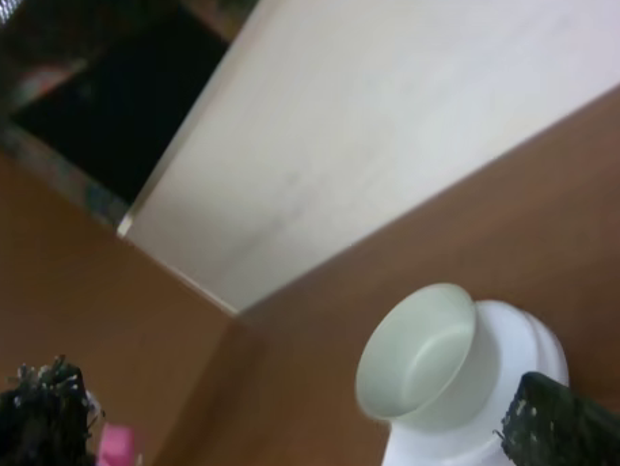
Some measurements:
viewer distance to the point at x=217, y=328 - 115.7 centimeters
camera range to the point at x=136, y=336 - 102.5 centimeters
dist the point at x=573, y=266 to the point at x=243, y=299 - 85.5 centimeters
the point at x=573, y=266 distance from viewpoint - 38.4 centimeters
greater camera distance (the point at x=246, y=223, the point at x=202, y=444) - the point at x=246, y=223
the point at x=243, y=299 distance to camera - 112.6 centimeters
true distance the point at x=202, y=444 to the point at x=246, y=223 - 42.2 centimeters
